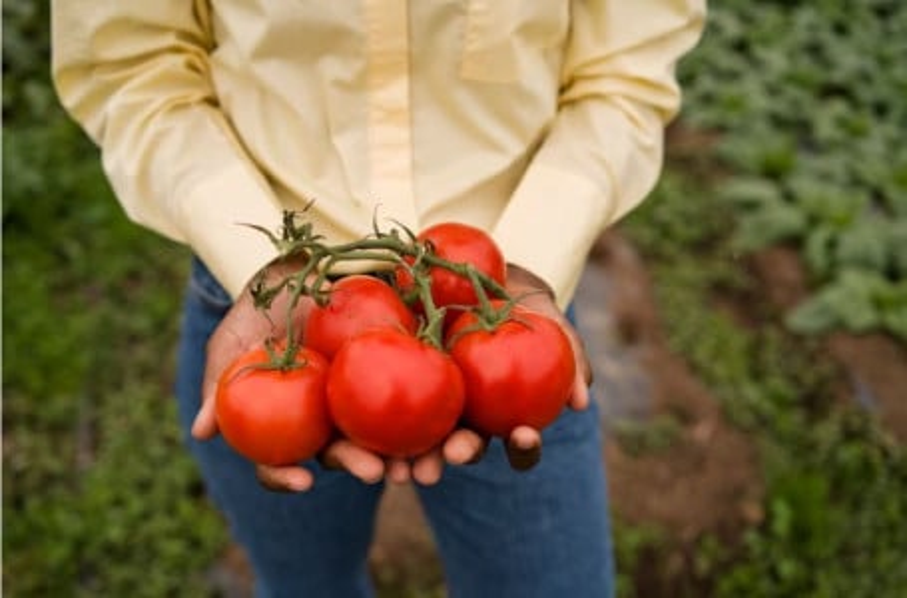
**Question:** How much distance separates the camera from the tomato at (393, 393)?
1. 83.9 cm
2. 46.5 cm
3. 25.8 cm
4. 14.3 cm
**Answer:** 1

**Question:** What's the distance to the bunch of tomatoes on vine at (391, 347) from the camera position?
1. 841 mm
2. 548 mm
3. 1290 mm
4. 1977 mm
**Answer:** 1

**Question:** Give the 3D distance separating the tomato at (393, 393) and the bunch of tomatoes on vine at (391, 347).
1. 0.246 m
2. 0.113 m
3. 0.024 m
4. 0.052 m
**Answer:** 3

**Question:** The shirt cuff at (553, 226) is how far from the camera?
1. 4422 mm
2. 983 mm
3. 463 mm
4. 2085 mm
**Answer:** 2

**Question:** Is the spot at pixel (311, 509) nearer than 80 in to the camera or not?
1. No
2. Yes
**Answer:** 2

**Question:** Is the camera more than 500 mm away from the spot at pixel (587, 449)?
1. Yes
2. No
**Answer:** 1

